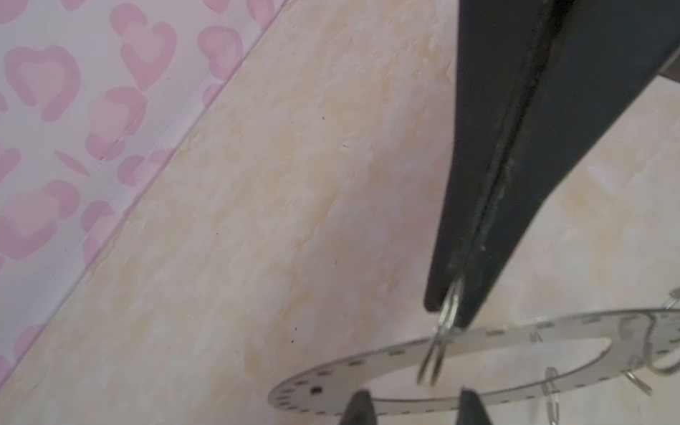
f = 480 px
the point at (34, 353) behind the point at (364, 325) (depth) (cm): 16.5
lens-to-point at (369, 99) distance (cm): 42.6
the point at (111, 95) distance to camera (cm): 52.2
